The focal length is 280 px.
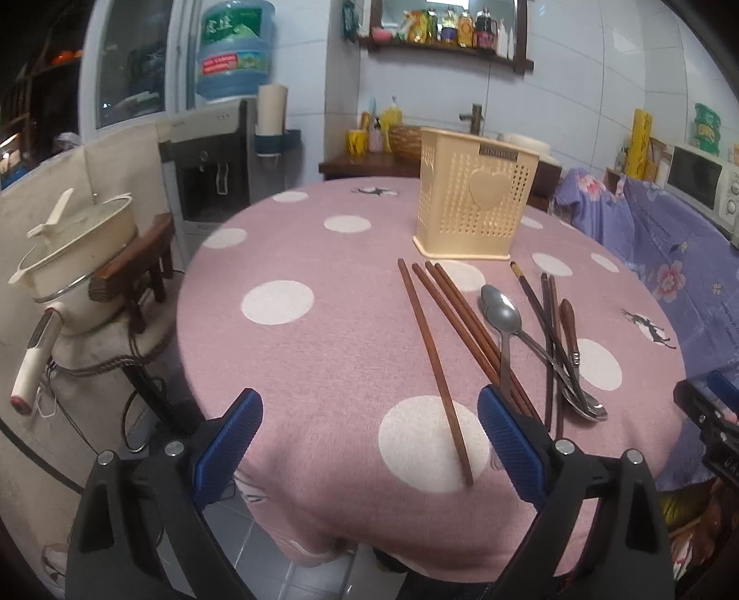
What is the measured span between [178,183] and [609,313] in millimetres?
1193

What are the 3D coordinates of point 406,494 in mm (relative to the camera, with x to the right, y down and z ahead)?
(20, 101, 130)

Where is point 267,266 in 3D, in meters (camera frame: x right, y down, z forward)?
(-0.117, -0.050, 0.307)

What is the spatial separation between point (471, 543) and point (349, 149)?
1.265 metres

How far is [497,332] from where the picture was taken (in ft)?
0.780

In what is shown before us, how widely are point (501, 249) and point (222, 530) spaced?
100.2 centimetres

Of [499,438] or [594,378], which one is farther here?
[594,378]

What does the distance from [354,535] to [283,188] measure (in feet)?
3.623

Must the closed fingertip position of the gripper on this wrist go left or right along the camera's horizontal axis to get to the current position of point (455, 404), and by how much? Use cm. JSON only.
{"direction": "right", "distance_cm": 5.8}

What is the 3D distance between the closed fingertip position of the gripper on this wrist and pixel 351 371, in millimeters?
70

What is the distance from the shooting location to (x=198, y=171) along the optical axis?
746 mm

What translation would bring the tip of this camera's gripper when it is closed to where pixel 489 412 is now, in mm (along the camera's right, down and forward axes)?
(48, 6, -29)

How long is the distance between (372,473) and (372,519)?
0.092 feet

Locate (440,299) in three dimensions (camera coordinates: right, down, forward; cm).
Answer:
(6.7, -1.0, 26.5)

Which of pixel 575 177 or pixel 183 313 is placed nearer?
pixel 183 313

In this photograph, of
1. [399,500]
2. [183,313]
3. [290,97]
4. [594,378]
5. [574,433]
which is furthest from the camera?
[290,97]

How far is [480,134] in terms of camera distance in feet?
3.410

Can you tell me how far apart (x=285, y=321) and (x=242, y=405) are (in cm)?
14.6

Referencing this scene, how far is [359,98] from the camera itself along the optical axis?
1.047 meters

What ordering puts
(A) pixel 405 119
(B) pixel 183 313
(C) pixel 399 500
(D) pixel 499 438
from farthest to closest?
(A) pixel 405 119
(B) pixel 183 313
(C) pixel 399 500
(D) pixel 499 438

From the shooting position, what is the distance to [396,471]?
142 mm

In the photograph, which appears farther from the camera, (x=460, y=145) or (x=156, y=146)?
(x=156, y=146)

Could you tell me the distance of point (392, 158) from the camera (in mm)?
971

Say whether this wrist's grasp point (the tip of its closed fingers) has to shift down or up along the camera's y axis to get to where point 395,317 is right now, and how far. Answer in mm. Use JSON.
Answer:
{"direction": "up", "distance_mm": 28}

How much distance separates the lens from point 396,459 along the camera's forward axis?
14.7cm

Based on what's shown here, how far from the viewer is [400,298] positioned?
27.0 cm

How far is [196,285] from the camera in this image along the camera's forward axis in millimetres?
272
